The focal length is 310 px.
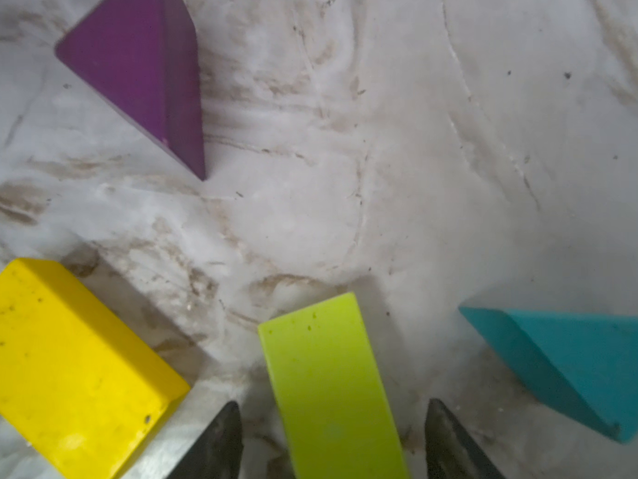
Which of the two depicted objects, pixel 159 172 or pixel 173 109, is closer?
pixel 173 109

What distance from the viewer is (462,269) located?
0.347 feet

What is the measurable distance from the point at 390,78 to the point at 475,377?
4.11 inches

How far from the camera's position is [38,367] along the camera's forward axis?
8.8 centimetres

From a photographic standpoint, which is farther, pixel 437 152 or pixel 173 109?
pixel 437 152

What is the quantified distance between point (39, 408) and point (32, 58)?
4.43 inches

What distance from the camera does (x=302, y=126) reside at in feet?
0.375

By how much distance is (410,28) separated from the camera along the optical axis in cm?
12.1

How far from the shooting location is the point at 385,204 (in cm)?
11.0

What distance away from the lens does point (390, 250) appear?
0.351 feet

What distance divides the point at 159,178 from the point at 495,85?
0.129 m

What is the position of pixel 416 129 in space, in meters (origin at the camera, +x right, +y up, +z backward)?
(0.037, 0.038, -0.114)

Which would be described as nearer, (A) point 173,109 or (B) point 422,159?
(A) point 173,109

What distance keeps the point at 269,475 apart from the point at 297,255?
0.210 ft

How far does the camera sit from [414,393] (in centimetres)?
10.0

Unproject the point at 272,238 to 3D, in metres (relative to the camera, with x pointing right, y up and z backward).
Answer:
(-0.016, 0.000, -0.108)

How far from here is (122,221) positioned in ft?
0.358

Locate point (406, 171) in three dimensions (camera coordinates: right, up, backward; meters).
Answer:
(0.032, 0.023, -0.111)

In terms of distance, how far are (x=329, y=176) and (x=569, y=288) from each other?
9.3cm

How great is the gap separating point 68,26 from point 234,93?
6.7cm

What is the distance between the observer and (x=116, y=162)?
0.369ft
